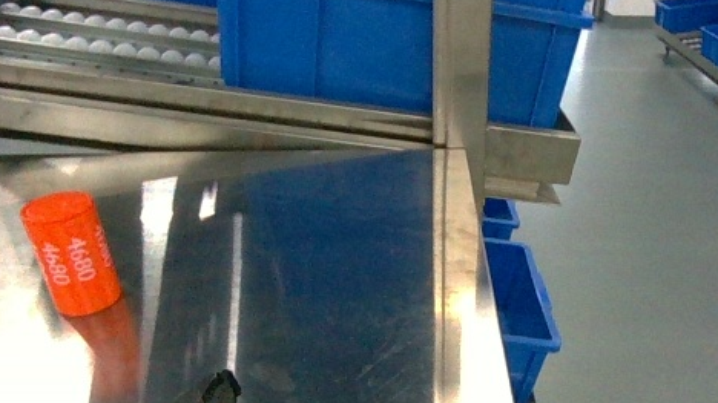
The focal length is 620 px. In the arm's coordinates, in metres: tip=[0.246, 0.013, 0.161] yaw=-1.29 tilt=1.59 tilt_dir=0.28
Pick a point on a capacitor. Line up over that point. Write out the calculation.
Capacitor: pixel (71, 253)
Where the gripper would land: below the picture
Gap right in the picture: about -0.261 m
Gap up in the picture: about 0.297 m
Picture right, in the arm's axes = (cos(yaw), sin(yaw)) = (cos(-1.29), sin(-1.29)) = (0.277, -0.961)
Picture up, in the arm's axes = (-sin(yaw), cos(yaw)) = (0.961, 0.277)
Move = gap right * picture right + gap up * picture up = -0.261 * (0.277, -0.961) + 0.297 * (0.961, 0.277) = (0.213, 0.333) m
New position = tip + move = (0.246, 0.013) + (0.213, 0.333) = (0.459, 0.346) m
Distance to move = sqrt(0.213^2 + 0.333^2) = 0.395 m
Lined up before the move (within 0.02 m)? 0.395 >= 0.02, so no
